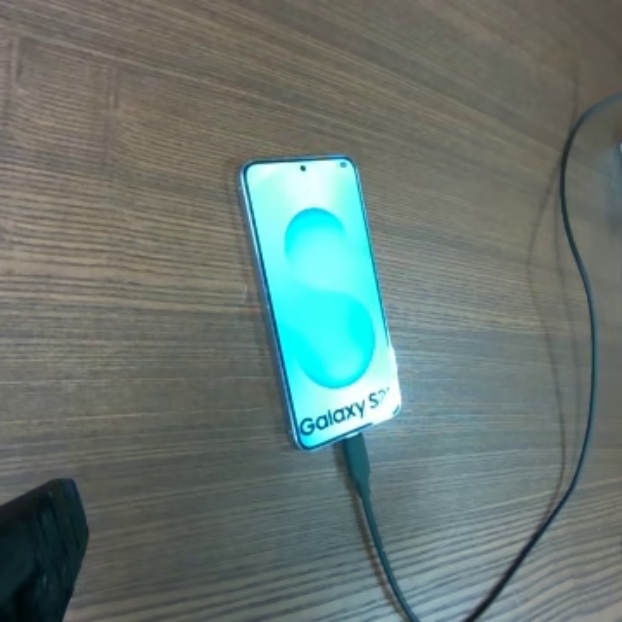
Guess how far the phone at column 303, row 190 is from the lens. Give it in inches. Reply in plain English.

In camera coordinates, the phone at column 303, row 190 has a depth of 11.2 in.

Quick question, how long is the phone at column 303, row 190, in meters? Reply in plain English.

The actual length of the phone at column 303, row 190 is close to 0.145 m.

